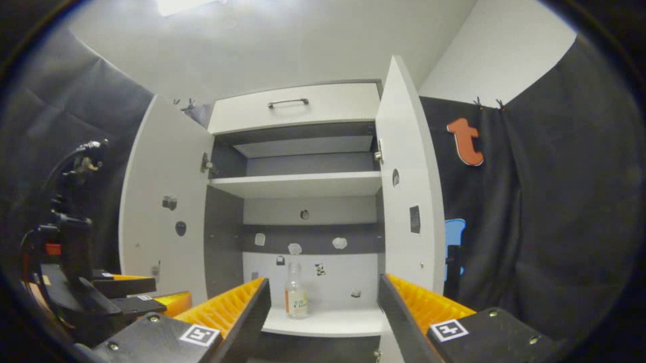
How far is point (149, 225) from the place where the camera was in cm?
29.6

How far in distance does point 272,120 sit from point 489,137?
1.080 metres

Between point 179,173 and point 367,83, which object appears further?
point 367,83

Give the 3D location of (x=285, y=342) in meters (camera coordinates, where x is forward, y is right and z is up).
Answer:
(0.542, -0.128, -0.630)

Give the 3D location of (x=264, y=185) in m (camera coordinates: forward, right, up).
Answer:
(0.585, -0.164, -0.011)

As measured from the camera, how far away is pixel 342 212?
769 mm

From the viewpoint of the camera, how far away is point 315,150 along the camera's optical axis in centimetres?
77.5

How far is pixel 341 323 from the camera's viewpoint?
0.509 metres

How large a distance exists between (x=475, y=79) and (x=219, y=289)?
2.101m

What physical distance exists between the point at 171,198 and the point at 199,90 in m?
2.471

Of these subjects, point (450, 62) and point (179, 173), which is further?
point (450, 62)

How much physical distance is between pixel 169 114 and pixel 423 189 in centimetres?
50.1

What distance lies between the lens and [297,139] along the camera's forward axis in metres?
0.652

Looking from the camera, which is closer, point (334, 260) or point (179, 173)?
point (179, 173)

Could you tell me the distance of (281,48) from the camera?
1702 millimetres

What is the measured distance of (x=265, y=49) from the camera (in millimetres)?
1693

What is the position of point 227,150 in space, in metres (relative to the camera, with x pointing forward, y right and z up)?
(0.648, -0.311, 0.118)

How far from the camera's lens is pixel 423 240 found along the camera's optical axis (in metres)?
0.240

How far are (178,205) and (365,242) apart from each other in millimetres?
608

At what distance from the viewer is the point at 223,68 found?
1853mm

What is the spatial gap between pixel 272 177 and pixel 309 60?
197.3 cm

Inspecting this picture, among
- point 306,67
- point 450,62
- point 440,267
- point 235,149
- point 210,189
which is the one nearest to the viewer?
point 440,267

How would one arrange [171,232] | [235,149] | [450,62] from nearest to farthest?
[171,232] < [235,149] < [450,62]
